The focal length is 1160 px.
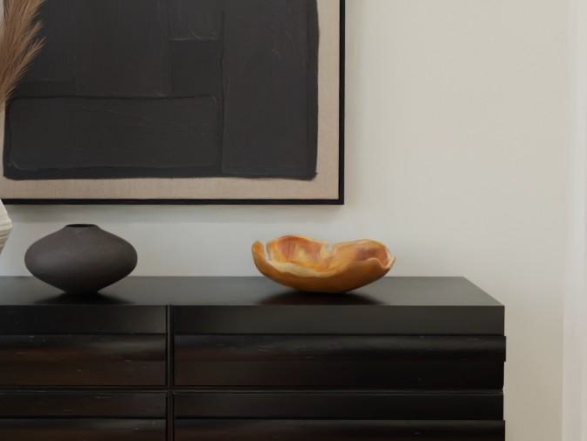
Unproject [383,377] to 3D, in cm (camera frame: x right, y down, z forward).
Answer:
(22, 39, 297)

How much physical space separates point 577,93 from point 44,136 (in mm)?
1518

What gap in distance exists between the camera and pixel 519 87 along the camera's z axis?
11.0 feet

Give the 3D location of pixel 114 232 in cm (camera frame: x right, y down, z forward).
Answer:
(-51, 3, 327)

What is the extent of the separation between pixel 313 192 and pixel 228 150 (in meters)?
0.27

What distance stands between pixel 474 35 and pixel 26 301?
4.80 ft

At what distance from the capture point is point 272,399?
9.65ft

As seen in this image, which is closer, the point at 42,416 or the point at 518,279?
the point at 42,416

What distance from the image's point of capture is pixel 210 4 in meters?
3.18

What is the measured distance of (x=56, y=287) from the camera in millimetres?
2980

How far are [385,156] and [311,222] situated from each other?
0.93ft

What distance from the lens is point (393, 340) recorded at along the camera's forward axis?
2.96 metres

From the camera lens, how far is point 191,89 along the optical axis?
126 inches

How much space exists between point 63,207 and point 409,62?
1067mm

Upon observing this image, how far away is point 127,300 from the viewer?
294cm

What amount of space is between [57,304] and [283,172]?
2.50ft

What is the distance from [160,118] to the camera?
3.21m

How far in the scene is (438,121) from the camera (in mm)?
3351

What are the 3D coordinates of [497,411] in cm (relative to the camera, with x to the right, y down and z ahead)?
(50, 47, 300)

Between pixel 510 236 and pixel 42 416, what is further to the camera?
pixel 510 236
